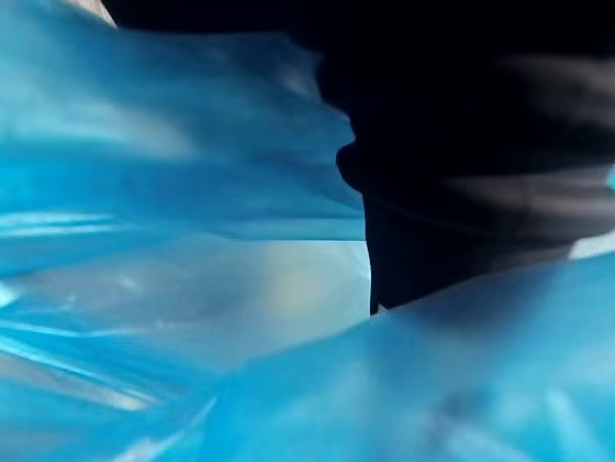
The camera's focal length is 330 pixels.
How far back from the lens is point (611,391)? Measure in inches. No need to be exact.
7 in.
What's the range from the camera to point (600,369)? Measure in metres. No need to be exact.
0.17 m.
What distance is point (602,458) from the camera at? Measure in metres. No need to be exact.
0.16 m.
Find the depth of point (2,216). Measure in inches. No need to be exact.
11 in.
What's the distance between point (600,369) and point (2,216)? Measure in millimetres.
414 mm.
